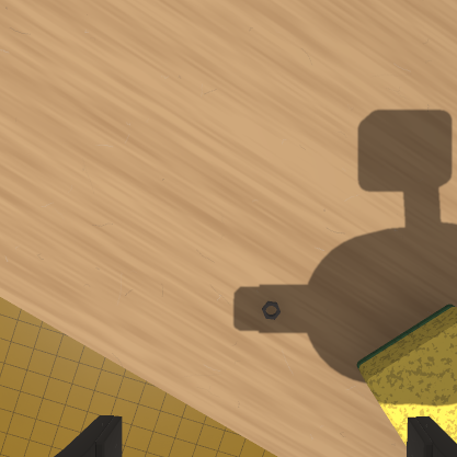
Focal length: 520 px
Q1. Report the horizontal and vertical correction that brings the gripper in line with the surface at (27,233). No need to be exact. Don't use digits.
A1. One hundred thirty-nine millimetres to the left, fifty millimetres up

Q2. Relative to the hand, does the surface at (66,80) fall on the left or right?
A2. Left

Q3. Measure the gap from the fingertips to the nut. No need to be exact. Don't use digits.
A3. One hundred sixty-four millimetres

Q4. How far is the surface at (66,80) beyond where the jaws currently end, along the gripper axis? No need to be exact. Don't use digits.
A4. One hundred sixty millimetres

